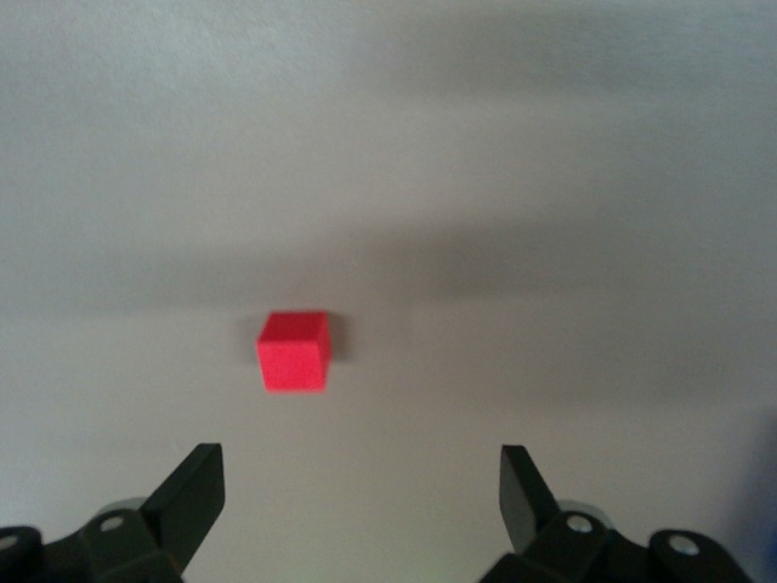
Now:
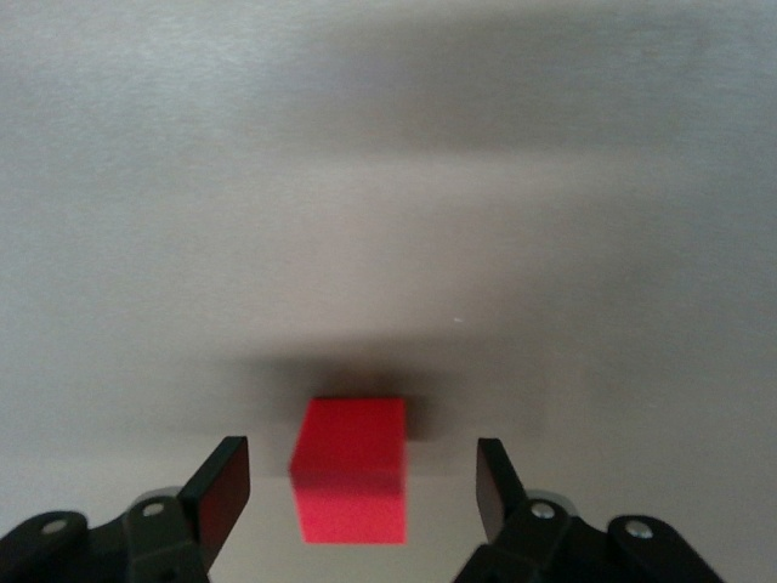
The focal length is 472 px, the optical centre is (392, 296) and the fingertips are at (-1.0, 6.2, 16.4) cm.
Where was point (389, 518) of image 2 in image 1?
[315, 374]
